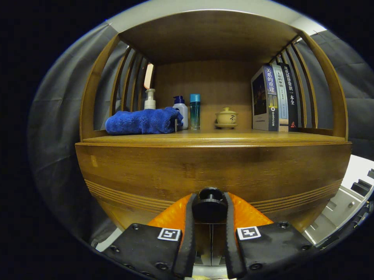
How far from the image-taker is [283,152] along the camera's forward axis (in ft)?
0.405

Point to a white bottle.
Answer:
(181,111)

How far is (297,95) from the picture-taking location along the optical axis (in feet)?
0.799

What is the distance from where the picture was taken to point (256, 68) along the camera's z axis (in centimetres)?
41.2

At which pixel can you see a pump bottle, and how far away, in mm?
(150, 99), 455 mm

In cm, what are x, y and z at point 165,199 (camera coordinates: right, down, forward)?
(-3.5, 9.7, 16.3)

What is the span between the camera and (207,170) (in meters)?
0.146

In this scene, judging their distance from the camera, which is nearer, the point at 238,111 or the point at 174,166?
the point at 174,166

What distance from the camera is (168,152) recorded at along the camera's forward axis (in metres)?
0.152

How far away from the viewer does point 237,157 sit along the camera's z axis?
5.38 inches

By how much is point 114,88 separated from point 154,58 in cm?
29.8

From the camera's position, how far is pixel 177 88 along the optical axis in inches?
20.18

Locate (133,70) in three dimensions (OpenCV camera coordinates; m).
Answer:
(-0.209, -0.284, 0.352)

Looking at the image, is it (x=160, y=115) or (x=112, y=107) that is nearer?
(x=160, y=115)

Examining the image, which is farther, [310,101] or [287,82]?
[287,82]

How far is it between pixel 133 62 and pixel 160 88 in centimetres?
22.4

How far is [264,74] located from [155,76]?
47.7 cm

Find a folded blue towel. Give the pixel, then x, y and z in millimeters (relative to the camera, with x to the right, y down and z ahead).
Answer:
(143, 121), at (-94, -44, 252)

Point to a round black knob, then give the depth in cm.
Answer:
(209,208), 10.3 cm

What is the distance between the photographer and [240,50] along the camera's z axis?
1.100ft

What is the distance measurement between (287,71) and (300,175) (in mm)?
373

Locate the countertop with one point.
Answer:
(230, 137)
